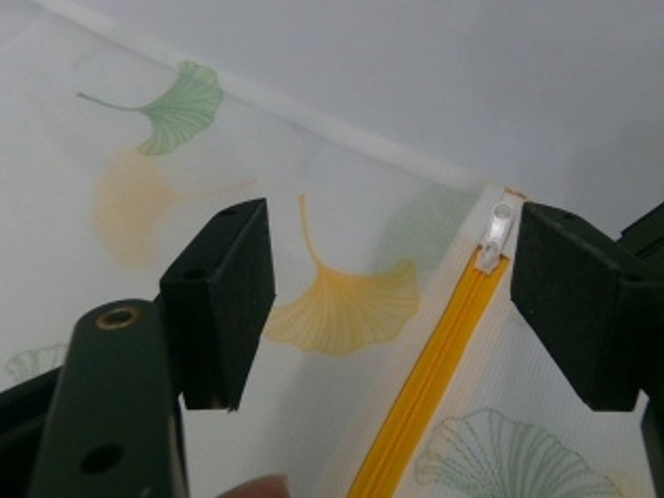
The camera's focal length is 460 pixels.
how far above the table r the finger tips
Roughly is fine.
5 centimetres
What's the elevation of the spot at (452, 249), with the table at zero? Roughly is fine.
0 centimetres
